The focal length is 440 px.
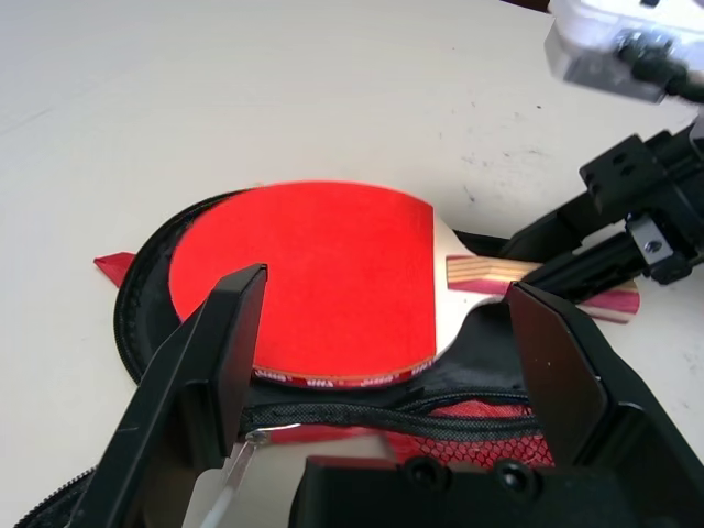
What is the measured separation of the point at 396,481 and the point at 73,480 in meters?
0.19

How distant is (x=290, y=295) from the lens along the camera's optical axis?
224 millimetres

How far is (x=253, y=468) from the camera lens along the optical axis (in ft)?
0.65

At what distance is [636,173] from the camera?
194 millimetres

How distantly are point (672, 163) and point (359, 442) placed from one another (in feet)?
0.62

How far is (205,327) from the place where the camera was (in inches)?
3.58

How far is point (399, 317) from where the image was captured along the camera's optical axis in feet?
0.72

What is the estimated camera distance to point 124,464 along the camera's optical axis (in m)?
0.06

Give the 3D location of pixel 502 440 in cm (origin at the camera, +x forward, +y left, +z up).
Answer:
(20.0, -6.9, -8.0)

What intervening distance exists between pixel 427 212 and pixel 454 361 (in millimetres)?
92

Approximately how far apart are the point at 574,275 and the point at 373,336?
104 millimetres

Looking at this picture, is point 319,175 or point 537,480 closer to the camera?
point 537,480

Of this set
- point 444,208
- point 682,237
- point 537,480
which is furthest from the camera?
point 444,208

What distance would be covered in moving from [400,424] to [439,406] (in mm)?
24

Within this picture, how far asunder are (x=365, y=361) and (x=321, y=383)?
2.3 cm

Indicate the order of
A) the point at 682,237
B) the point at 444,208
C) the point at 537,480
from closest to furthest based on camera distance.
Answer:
the point at 537,480, the point at 682,237, the point at 444,208

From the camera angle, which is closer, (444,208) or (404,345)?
(404,345)

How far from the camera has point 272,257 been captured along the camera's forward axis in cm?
23.9

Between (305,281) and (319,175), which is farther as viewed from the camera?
(319,175)

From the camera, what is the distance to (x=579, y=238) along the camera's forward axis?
9.29 inches

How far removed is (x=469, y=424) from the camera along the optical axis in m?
0.20

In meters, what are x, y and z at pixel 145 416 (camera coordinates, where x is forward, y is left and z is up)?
(0.070, 0.033, -0.024)

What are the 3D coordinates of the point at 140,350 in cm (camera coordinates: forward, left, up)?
(21.8, 10.6, -4.2)
